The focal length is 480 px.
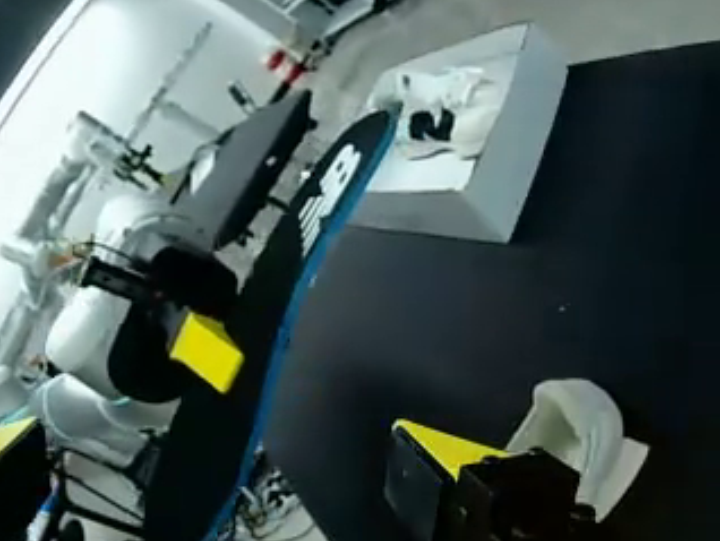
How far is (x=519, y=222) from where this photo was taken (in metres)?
0.564

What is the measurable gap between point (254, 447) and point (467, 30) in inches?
117.95

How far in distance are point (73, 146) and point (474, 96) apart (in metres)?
1.338

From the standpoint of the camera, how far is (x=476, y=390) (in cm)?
48.9

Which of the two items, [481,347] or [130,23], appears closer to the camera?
[481,347]

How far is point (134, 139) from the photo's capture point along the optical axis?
347.0 cm

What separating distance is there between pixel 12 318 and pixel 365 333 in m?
1.495

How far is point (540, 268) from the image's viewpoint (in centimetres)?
50.8

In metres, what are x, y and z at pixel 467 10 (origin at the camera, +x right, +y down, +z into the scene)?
(0.811, -1.656, 2.783)

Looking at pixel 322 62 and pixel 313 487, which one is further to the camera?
pixel 322 62

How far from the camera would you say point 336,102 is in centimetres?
379.7

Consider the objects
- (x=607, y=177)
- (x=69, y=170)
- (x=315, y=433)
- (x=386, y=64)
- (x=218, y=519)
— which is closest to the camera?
(x=218, y=519)

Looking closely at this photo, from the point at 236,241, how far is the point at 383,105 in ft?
3.255

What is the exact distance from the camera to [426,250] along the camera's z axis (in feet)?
2.228

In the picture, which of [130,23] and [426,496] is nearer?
[426,496]

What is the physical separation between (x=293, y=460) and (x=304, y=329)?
0.242m

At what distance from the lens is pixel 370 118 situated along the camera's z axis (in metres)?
0.223

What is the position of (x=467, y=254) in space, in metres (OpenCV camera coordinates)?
(0.140, -0.019, 0.610)

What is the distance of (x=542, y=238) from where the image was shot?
52.5cm

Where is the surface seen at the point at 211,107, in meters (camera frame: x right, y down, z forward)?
(-1.450, -1.675, 4.517)

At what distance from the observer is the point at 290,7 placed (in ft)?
14.745

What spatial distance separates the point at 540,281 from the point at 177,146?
4.124 meters

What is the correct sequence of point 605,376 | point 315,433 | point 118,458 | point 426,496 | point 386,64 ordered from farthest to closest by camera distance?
point 386,64 > point 118,458 > point 315,433 > point 605,376 > point 426,496
